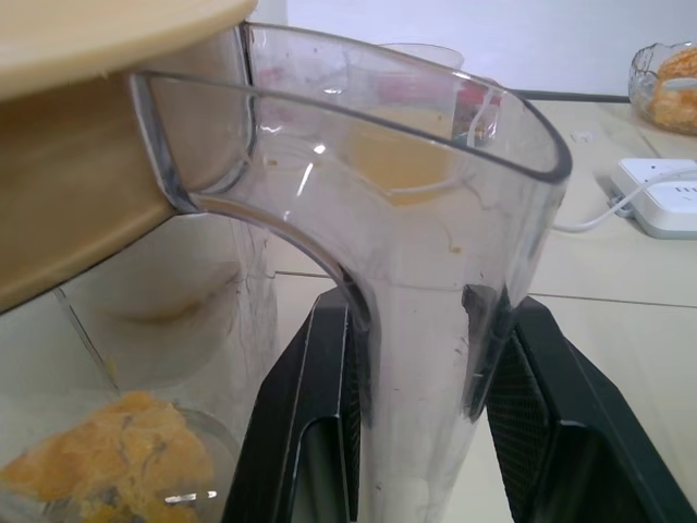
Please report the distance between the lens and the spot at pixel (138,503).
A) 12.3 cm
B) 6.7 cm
A)
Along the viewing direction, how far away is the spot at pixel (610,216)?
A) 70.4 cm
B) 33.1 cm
B)
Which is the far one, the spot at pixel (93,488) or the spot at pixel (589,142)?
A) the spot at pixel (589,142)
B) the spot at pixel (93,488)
A)
